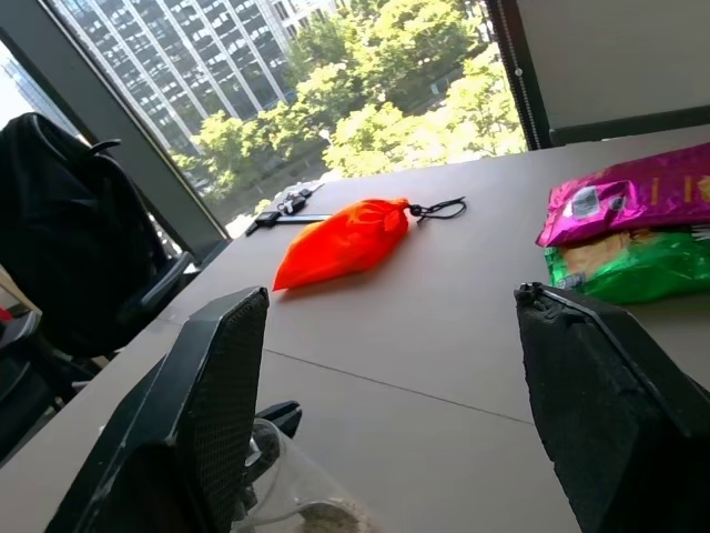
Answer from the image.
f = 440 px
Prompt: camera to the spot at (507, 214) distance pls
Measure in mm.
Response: 481

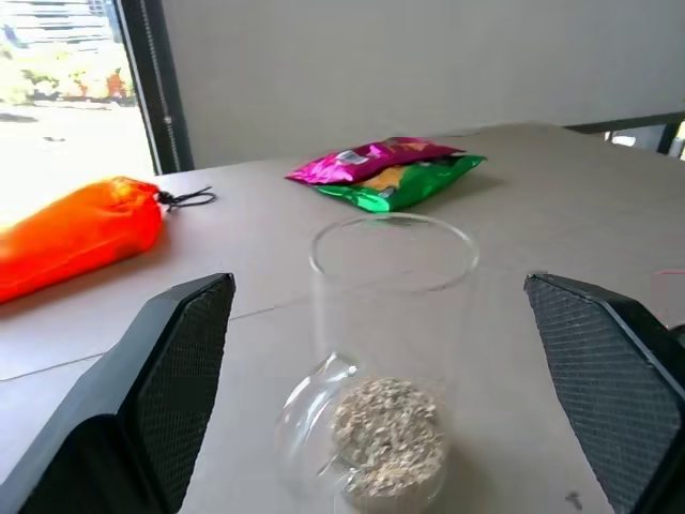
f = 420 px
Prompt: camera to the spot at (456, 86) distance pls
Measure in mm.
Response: 865

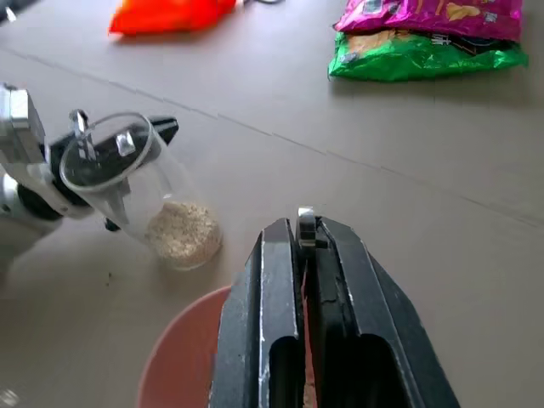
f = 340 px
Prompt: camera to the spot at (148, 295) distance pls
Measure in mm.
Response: 287

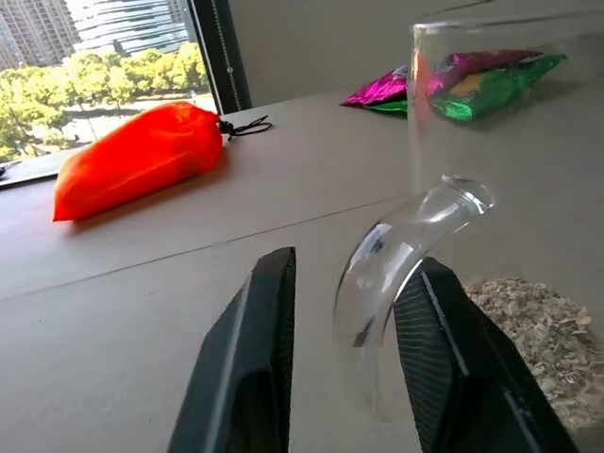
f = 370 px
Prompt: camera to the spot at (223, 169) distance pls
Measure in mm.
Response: 373

